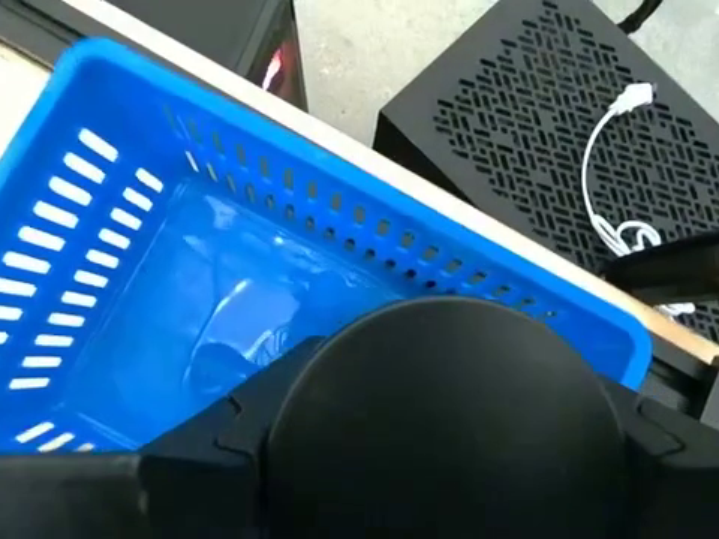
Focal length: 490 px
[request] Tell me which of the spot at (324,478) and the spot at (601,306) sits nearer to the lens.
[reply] The spot at (324,478)
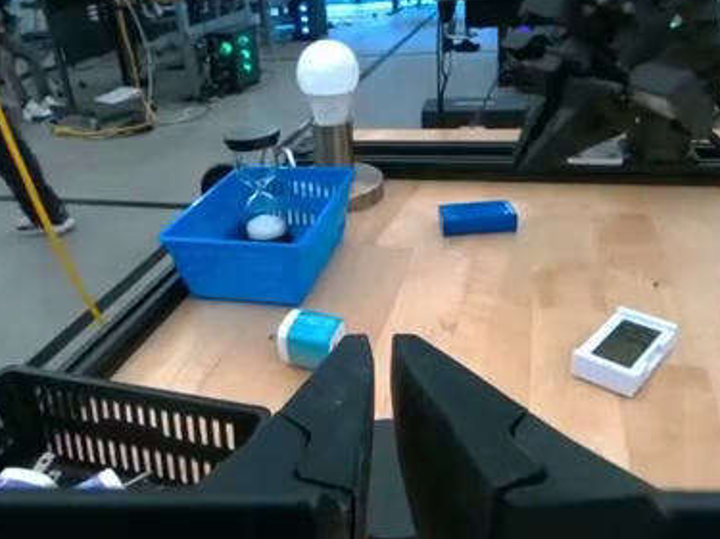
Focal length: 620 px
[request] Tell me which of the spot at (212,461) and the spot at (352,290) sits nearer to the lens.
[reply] The spot at (212,461)
